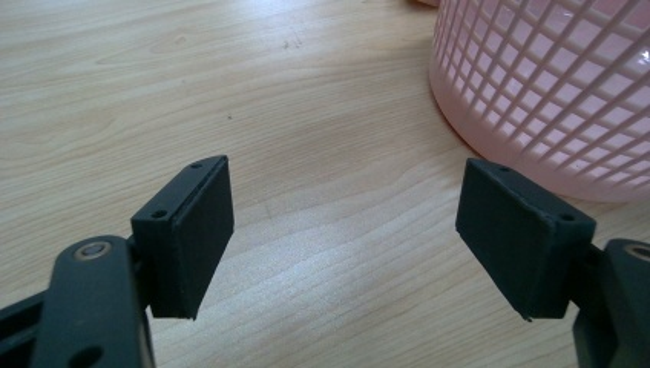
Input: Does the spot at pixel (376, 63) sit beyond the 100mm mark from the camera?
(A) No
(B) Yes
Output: (B) Yes
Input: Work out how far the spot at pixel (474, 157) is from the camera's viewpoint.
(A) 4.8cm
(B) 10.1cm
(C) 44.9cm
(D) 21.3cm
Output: (D) 21.3cm
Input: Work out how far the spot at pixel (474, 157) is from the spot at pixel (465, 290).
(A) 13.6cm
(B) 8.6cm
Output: (B) 8.6cm
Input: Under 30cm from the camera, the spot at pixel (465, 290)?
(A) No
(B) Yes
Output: (B) Yes
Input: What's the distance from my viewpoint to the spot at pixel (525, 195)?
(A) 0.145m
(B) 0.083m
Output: (B) 0.083m
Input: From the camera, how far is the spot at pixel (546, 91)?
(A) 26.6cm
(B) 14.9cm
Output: (B) 14.9cm
